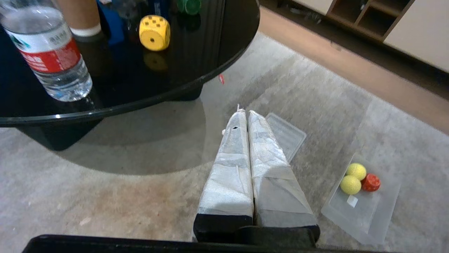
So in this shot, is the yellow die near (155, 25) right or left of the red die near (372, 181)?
left
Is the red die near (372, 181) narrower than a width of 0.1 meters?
Yes
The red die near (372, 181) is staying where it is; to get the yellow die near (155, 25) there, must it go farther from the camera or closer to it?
farther
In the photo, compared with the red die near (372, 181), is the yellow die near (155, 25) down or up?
up
